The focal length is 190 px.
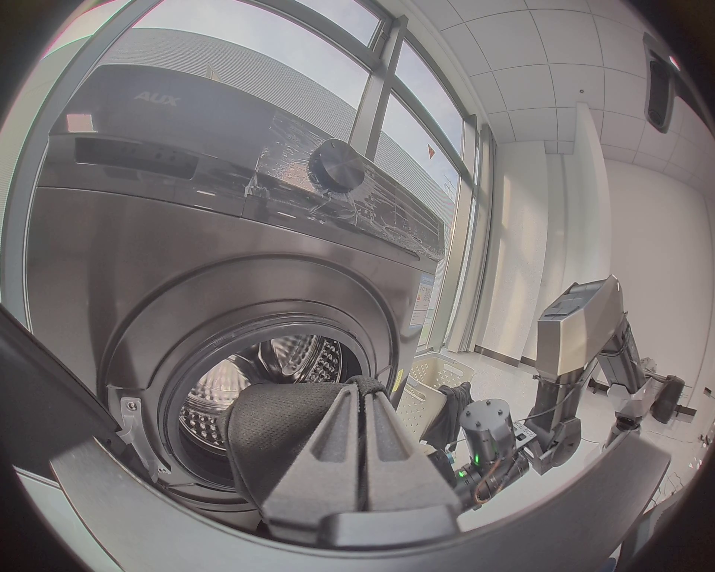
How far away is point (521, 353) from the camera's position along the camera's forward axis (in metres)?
1.767

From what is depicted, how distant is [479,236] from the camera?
1952mm

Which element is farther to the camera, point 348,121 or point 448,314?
point 448,314

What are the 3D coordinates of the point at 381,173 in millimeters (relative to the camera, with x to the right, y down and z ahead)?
(35, -159, 248)

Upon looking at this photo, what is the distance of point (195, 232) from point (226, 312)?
0.078 meters

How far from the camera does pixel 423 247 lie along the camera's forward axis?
1.068 feet

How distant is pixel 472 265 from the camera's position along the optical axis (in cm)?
198.4

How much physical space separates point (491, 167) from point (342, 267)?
2.776 m

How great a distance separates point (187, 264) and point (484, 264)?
8.391 feet

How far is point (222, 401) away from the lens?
40.9 centimetres

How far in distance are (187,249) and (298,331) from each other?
139 millimetres

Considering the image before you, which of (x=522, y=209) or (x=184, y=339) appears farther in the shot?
(x=522, y=209)

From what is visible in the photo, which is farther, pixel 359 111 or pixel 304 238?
pixel 359 111

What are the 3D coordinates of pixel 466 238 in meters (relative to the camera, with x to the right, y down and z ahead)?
(1.184, -0.520, 1.875)

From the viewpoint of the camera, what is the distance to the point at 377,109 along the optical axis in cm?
81.5

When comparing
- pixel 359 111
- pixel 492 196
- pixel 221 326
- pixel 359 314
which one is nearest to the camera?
pixel 221 326

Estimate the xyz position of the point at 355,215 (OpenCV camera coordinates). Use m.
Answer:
(-0.002, -0.083, 0.218)

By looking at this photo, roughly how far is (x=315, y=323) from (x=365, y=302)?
0.281 feet

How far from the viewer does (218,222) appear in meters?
0.134

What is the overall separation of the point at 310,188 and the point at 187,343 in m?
0.189

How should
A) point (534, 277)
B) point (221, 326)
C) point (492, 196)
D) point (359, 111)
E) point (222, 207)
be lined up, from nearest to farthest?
point (222, 207), point (221, 326), point (359, 111), point (534, 277), point (492, 196)

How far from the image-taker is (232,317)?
16.7cm

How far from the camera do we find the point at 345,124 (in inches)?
35.66
